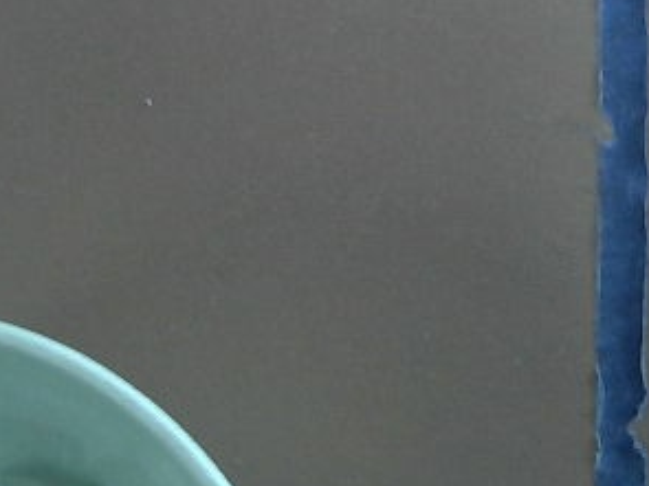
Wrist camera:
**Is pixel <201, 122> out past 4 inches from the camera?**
Yes

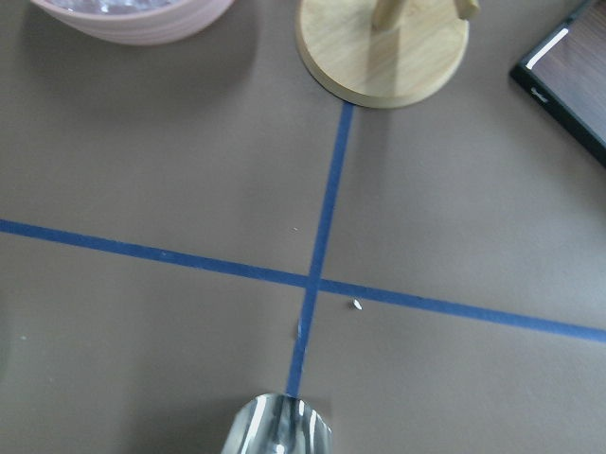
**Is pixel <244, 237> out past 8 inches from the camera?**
Yes

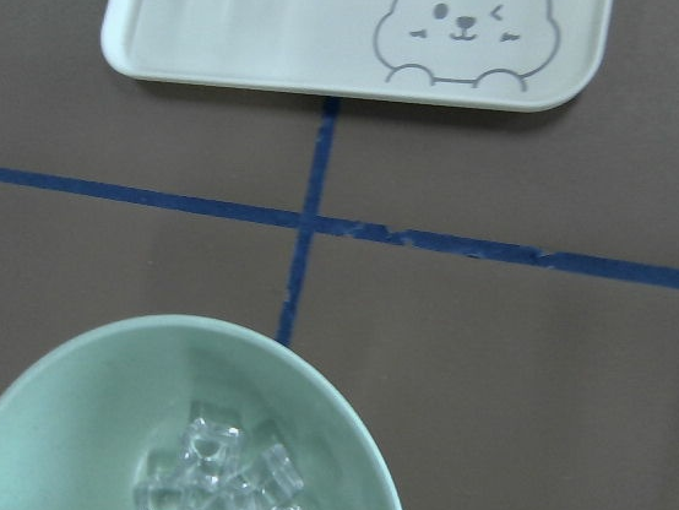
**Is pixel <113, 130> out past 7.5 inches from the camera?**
Yes

